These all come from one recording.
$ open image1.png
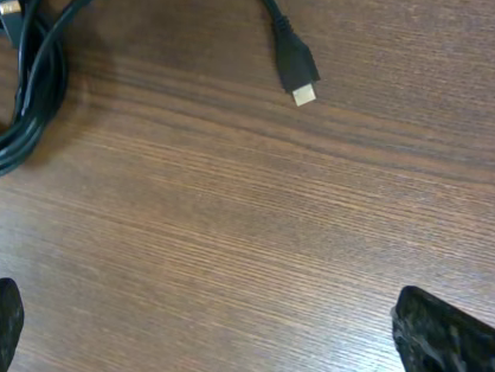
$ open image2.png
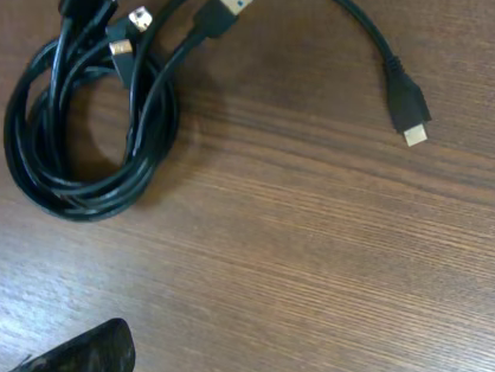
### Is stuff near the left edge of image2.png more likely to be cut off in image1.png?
yes

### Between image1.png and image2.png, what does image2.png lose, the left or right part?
right

